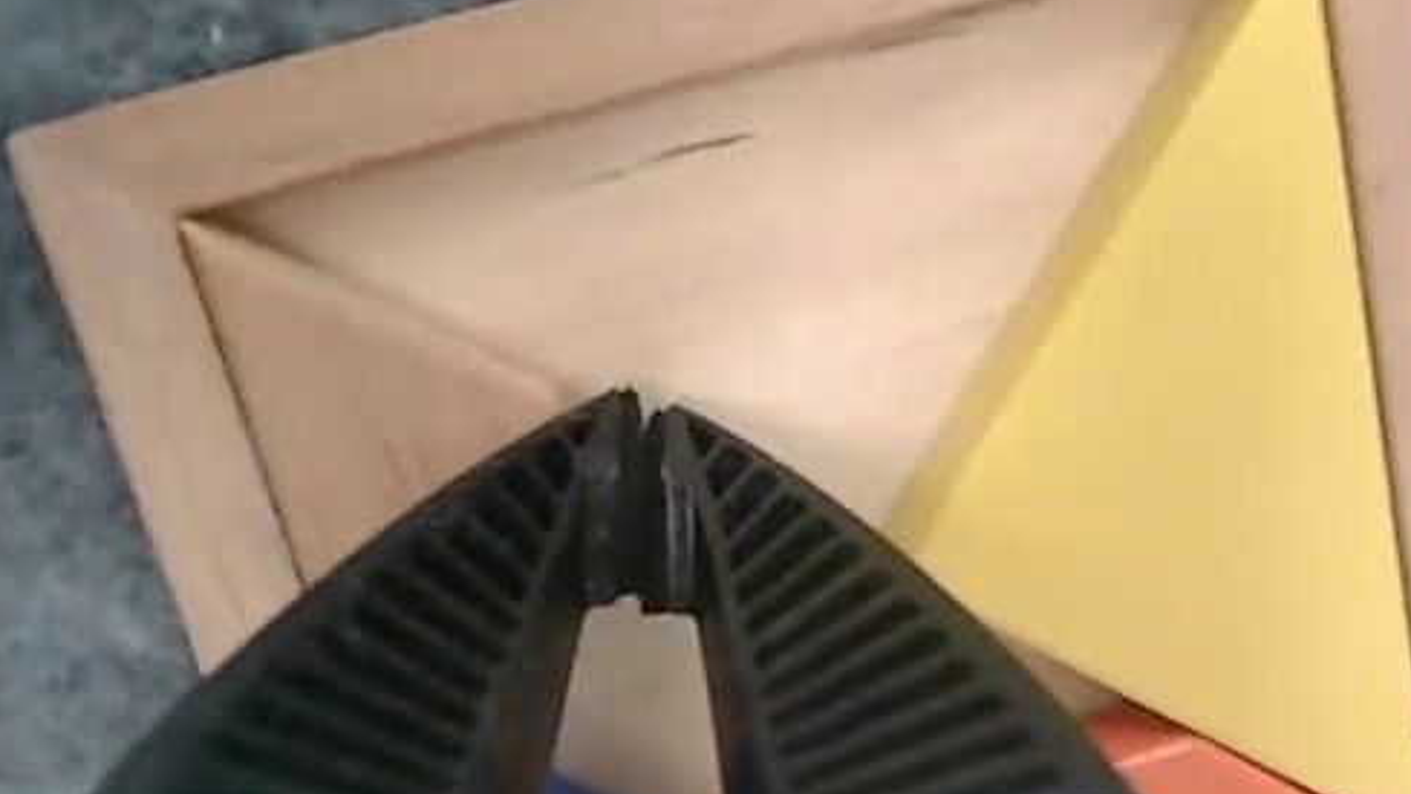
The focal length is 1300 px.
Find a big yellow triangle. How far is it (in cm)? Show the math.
Pixel: (1198, 463)
Endpoints: (936, 447), (1376, 385)
Size in pixels = sqrt((1376 - 936)**2 + (447 - 385)**2) = 444 px
Actual size ~ 4.3 cm
Depth = focal length * actual size / size in pixels = 1300 * 4.3 / 444 = 12.6 cm
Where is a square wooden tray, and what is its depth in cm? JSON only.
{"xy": [682, 15], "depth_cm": 11.3}
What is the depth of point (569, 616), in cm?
10.7
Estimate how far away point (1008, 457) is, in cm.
12.3
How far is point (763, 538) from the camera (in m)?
0.10
